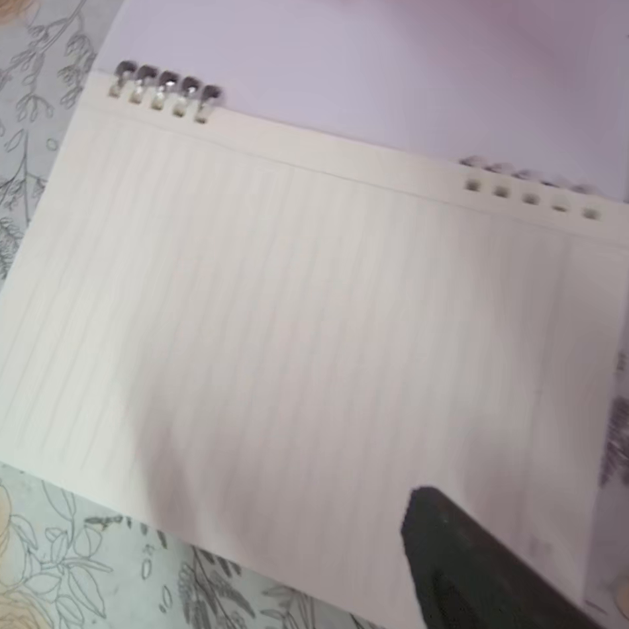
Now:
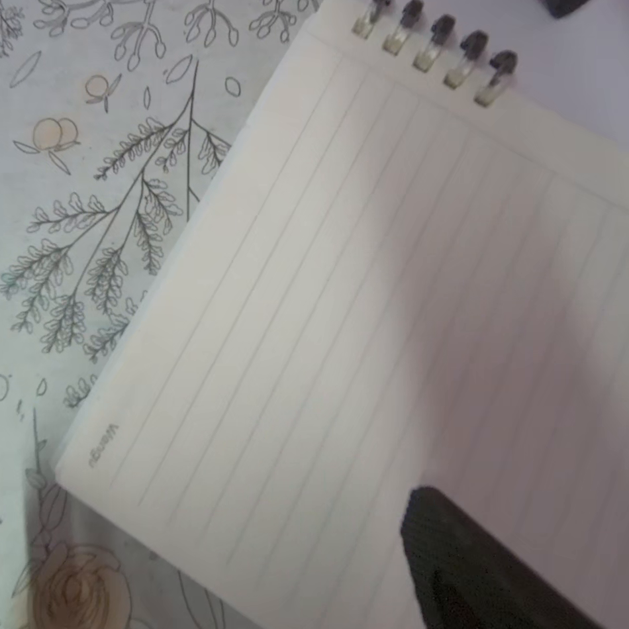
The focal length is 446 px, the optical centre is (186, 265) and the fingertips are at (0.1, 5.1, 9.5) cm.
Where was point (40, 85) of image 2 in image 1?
out of view
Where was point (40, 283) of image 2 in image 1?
out of view
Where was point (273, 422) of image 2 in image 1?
[82, 362]
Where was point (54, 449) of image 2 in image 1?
out of view
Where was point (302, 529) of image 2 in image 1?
[107, 430]
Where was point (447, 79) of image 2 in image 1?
[175, 111]
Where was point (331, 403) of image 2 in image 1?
[121, 339]
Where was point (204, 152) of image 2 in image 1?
[36, 192]
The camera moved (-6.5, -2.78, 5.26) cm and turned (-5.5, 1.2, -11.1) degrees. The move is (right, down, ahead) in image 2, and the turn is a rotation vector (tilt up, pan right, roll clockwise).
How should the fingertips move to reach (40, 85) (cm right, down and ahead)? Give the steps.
In image 1: out of view, so can't triangulate
Estimated depth ≈ 13.7 cm
Right of the camera ≈ -4.5 cm
Down from the camera ≈ -5.1 cm
Offset = (right, down, depth) − fingertips = (-4.5, -5.1, 13.7) − (0.1, 5.1, 9.5) = (-4.6, -10.2, 4.2) cm
Between the fingers? no
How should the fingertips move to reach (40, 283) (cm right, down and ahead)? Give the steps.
In image 1: out of view, so can't triangulate
Estimated depth ≈ 12.6 cm
Right of the camera = (x − centre x) × depth / focal length = (40 − 186) × 12.6 / 446 = -4.1 cm
Down from the camera = (y − centre y) × depth / focal length = (283 − 265) × 12.6 / 446 = 0.5 cm
Offset = (right, down, depth) − fingertips = (-4.1, 0.5, 12.6) − (0.1, 5.1, 9.5) = (-4.2, -4.6, 3.1) cm
Between the fingers? no
